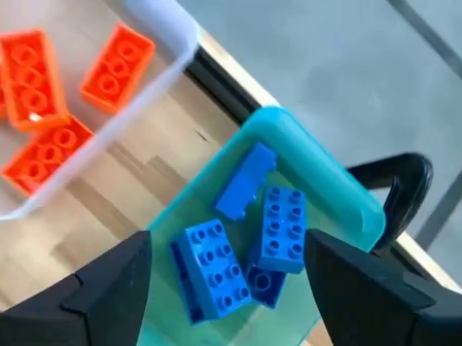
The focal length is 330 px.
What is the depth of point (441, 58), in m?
1.47
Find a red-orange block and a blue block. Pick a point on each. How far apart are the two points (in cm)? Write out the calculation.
Red-orange block: pixel (109, 83), depth ≈ 26.2 cm
Blue block: pixel (247, 180), depth ≈ 25.9 cm
Offset across the image ≈ 13.2 cm
Depth offset = 26.2 - 25.9 = 0.3 cm
Straight-line distance = sqrt(offset across the image^2 + depth offset^2) = sqrt(13.2^2 + 0.3^2) = 13.2 cm
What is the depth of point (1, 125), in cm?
26.0
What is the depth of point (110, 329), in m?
0.07
